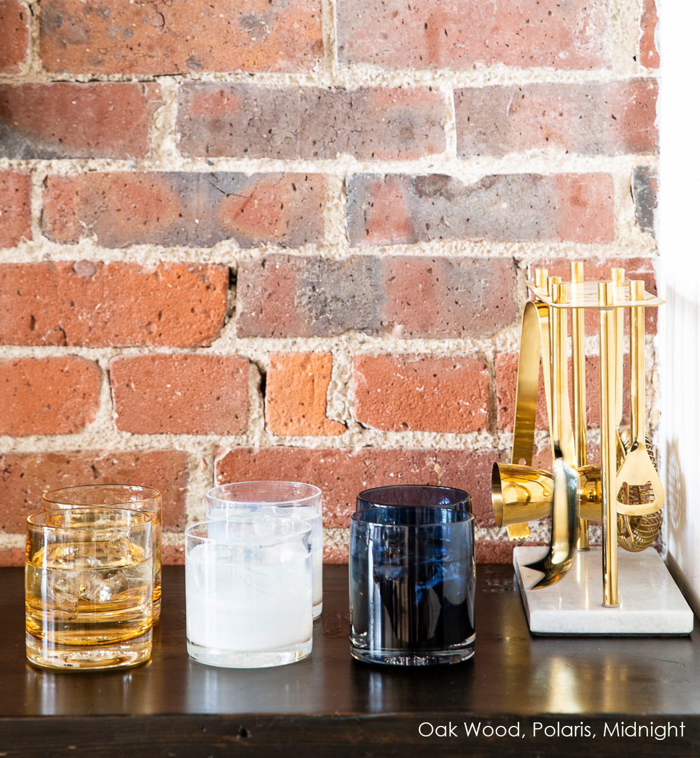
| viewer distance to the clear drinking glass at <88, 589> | 81.7 cm |
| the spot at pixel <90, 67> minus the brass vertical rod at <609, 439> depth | 17.3 cm |
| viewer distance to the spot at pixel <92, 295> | 103.0 cm |
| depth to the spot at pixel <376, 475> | 103.5 cm |
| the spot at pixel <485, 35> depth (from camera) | 101.0 cm |
